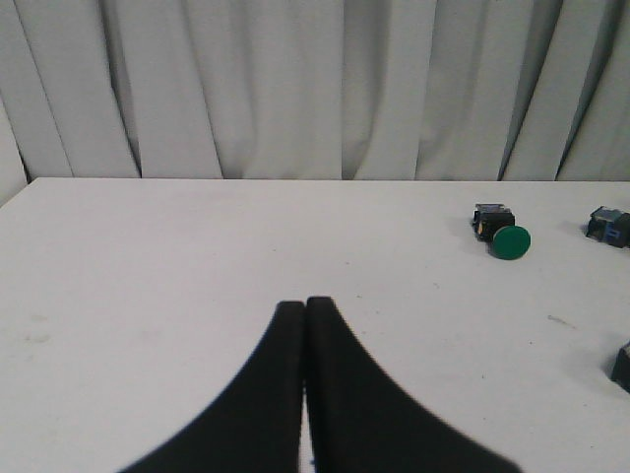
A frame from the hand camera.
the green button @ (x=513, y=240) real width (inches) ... 1.5
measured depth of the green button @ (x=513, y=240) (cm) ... 50.4
